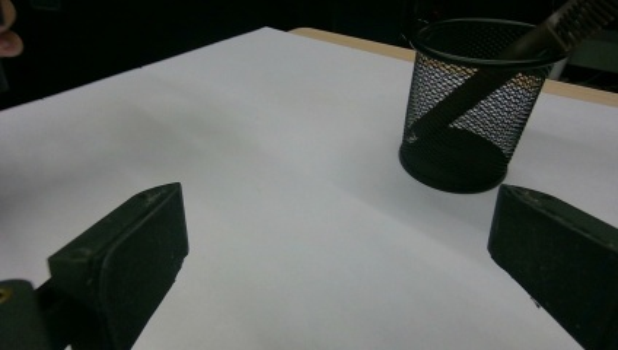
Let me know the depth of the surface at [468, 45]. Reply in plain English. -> The surface at [468, 45] lies at roughly 0.224 metres from the camera.
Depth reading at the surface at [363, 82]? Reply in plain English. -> The z-distance from the camera to the surface at [363, 82] is 0.383 metres.
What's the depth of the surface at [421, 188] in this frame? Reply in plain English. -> The surface at [421, 188] lies at roughly 0.237 metres from the camera.
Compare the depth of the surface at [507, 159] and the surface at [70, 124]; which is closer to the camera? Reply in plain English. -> Checking the surface at [507, 159] against the surface at [70, 124], the one with less depth is the surface at [507, 159].
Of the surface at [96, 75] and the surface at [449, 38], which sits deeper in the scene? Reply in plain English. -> From the camera's viewpoint, the farther of the surface at [96, 75] and the surface at [449, 38] is the surface at [96, 75].
